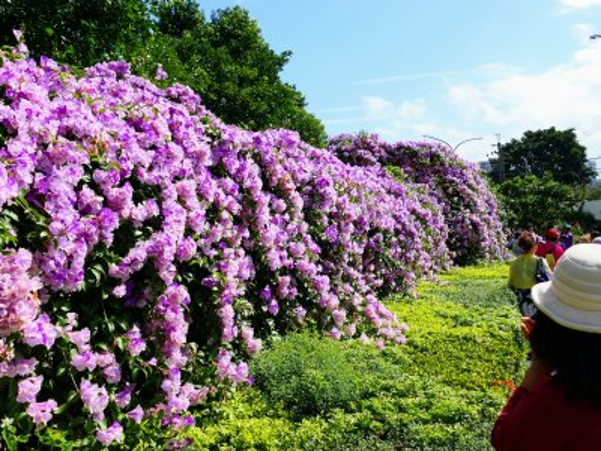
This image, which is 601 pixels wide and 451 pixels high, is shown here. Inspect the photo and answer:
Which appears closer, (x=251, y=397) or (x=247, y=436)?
(x=247, y=436)

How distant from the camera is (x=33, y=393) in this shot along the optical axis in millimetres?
3332

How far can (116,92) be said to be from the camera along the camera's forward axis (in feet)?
17.1

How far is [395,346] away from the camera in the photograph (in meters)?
7.55

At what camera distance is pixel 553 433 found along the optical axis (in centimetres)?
204

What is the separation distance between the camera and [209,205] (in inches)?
218

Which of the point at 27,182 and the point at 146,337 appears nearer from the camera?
the point at 27,182

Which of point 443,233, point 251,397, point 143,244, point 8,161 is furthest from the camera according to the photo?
point 443,233

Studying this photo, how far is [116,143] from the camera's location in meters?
4.39

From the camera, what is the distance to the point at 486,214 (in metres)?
21.9

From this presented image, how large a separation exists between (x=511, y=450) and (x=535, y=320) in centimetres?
44

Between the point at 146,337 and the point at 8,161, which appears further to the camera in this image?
the point at 146,337

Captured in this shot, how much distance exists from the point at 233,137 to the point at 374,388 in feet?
8.48

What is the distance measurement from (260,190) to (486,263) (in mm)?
15231

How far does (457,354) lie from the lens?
22.9ft

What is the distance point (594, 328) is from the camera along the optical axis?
208cm

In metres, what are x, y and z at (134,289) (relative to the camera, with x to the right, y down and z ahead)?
(-1.08, 0.42, 4.43)

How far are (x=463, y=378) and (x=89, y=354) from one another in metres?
3.55

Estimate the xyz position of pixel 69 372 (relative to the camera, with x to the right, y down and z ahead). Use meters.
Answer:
(-1.26, 0.80, 3.73)

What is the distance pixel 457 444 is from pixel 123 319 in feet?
7.36

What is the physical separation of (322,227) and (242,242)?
217 cm

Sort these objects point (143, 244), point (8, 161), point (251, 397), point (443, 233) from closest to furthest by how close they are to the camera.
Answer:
point (8, 161) → point (143, 244) → point (251, 397) → point (443, 233)

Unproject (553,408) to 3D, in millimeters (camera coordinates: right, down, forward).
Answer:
(754, 544, 2043)
